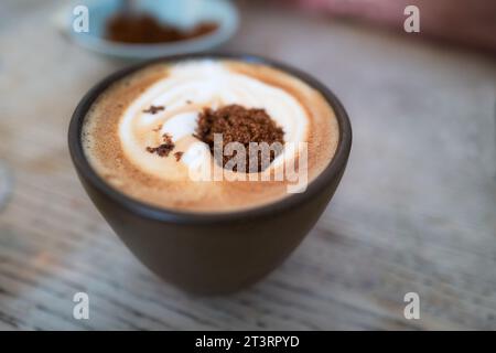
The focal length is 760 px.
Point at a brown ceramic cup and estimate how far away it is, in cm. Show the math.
Pixel: (212, 233)
Endpoints: (99, 211), (322, 211)
Size in pixels = 322 − 99 = 223 px
Actual size ≈ 7.6 cm
Distance = focal length × actual size ÷ size in pixels = 760 × 7.6 ÷ 223 = 25.9 cm
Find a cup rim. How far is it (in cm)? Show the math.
Pixel: (209, 215)
Endpoints: (71, 149), (351, 145)
Size in pixels = √((351 − 71)² + (149 − 145)²) = 280 px
Actual size ≈ 9.5 cm
Distance = focal length × actual size ÷ size in pixels = 760 × 9.5 ÷ 280 = 25.8 cm
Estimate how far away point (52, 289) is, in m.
0.303
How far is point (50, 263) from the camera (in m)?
0.314
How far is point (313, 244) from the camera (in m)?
0.327
